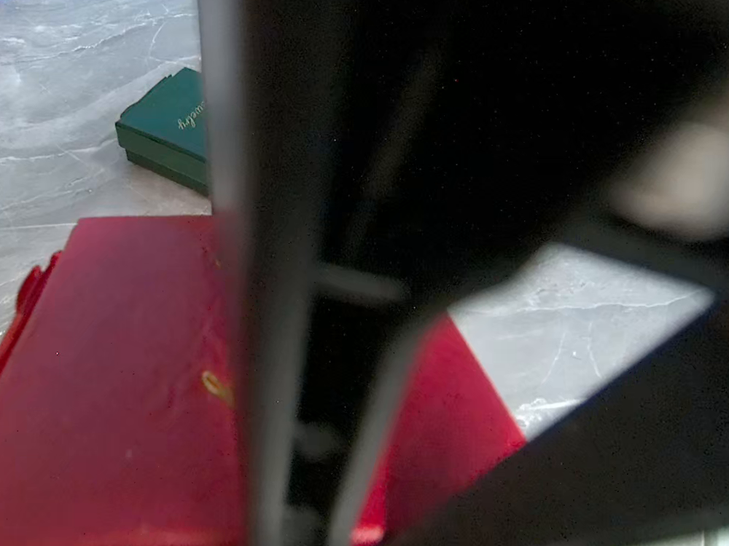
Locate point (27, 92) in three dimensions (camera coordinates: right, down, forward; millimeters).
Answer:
(-295, -150, 367)

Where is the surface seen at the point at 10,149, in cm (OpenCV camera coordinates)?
(-27.4, -9.0, 32.5)

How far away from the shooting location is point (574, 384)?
29.9 centimetres

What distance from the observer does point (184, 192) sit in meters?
0.33

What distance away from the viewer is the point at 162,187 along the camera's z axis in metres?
0.33

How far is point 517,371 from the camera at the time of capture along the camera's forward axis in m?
0.30

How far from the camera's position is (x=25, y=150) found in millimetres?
326

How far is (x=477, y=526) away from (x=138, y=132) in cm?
32.6

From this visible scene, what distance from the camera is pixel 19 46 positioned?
408 mm

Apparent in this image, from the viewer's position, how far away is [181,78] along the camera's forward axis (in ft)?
1.15

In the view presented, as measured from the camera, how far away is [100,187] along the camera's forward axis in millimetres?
319

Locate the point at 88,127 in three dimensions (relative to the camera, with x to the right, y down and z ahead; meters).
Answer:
(-0.224, -0.111, 0.353)

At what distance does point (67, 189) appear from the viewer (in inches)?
12.27
